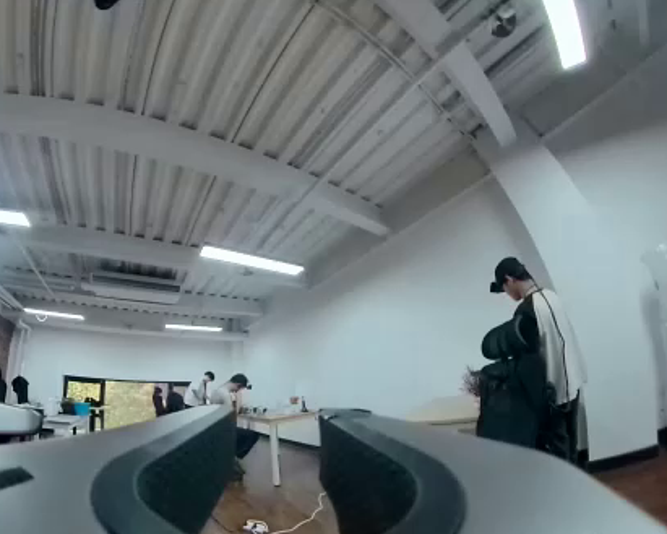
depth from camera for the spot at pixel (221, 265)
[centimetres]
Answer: 306.6cm
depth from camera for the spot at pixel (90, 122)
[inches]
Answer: 39.3in
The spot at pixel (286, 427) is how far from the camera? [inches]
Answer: 137.7in
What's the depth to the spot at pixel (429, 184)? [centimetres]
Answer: 255.8cm
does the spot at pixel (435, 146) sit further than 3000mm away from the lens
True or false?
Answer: false
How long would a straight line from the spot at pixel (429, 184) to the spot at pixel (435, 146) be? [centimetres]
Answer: 44.0cm
